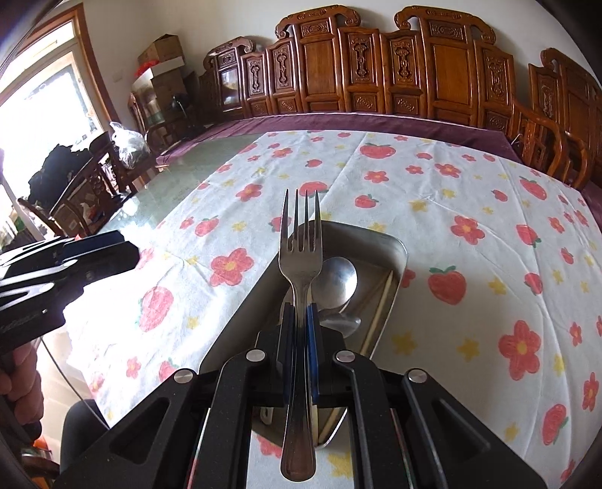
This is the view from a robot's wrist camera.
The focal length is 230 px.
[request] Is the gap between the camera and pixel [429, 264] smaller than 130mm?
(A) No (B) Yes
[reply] (A)
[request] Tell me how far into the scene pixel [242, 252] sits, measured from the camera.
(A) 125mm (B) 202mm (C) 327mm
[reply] (C)
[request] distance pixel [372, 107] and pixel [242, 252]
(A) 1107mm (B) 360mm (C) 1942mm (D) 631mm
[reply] (A)
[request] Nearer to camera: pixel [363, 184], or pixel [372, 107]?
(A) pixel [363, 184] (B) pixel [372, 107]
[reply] (A)
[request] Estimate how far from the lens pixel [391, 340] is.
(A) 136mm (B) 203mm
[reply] (B)
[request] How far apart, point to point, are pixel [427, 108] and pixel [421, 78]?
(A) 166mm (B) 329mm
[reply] (A)
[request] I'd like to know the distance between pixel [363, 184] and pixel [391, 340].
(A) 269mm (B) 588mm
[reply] (A)
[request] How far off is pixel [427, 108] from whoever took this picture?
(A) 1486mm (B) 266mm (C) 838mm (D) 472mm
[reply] (C)
